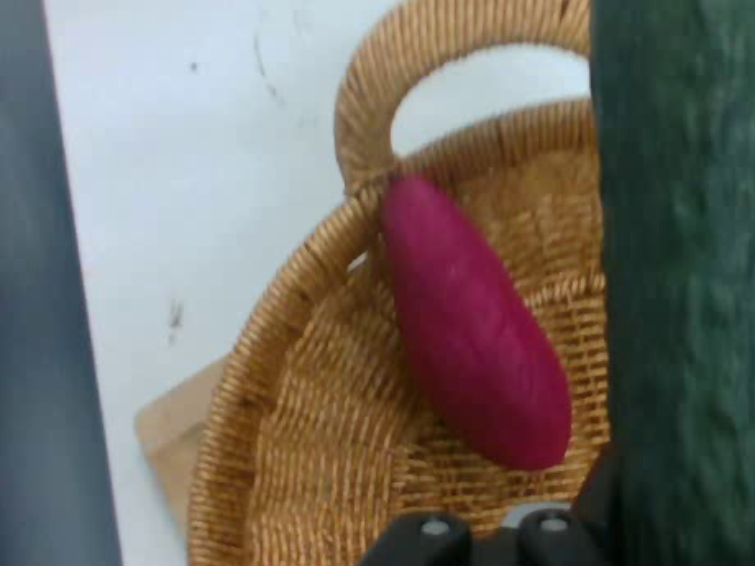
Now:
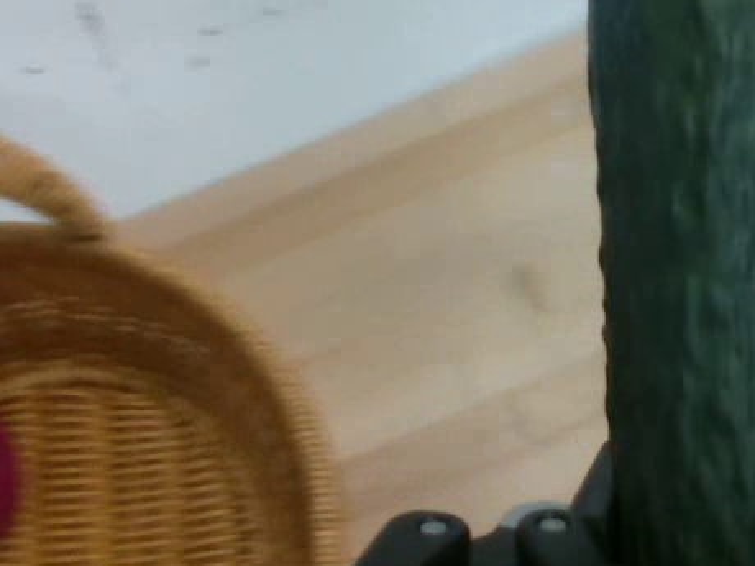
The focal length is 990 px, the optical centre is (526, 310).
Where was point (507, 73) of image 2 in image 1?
out of view
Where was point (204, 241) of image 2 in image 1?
hidden
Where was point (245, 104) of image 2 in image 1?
out of view
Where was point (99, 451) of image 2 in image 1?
hidden
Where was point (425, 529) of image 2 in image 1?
on the gripper
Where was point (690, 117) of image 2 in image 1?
moved
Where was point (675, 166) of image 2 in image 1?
moved
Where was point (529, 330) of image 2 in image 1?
out of view
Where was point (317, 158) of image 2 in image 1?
out of view
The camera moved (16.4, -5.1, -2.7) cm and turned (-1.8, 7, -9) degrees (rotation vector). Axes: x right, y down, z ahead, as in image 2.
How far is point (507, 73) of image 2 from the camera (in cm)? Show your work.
Same point in image 1: out of view, so can't triangulate
Estimated depth ≈ 44.4 cm
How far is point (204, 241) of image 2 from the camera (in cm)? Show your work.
Same point in image 1: hidden, so can't triangulate
Estimated depth ≈ 43.1 cm
